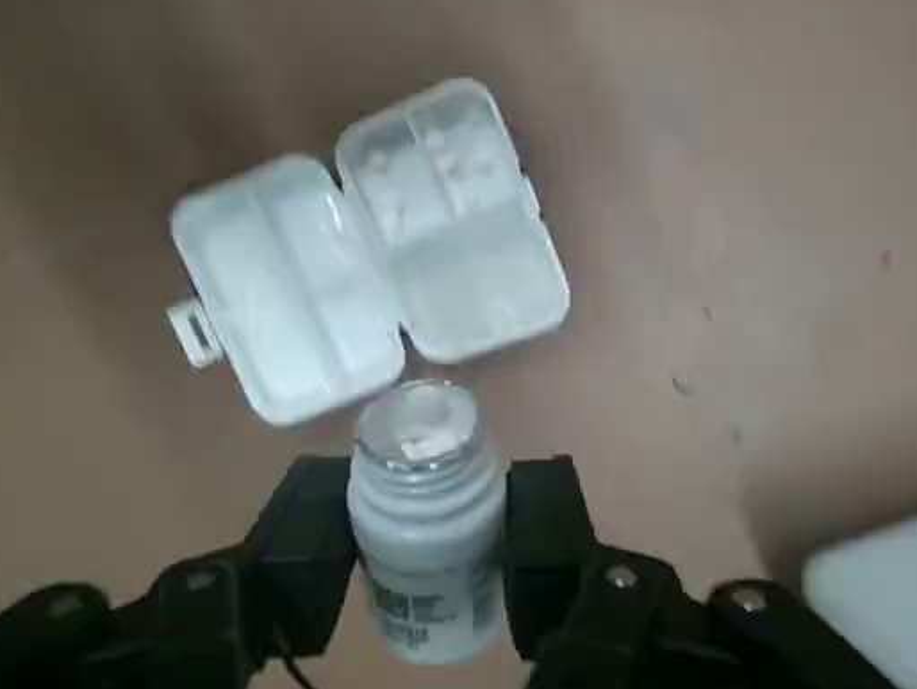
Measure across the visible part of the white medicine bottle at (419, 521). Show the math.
Real size ≈ 2.7 cm
Edges: (350, 521), (503, 521)
Size in the image = 503 − 350 = 153 px
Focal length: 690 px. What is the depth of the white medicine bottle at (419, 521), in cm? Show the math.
Distance from the camera = focal length × real size ÷ size in the image = 690 × 2.7 ÷ 153 = 12.2 cm
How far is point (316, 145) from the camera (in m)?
0.313
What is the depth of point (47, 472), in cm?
36.0
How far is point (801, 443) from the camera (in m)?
0.316
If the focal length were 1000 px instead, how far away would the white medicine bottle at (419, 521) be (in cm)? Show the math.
Distance from the camera = focal length × real size ÷ size in the image = 1000 × 2.7 ÷ 153 = 17.6 cm
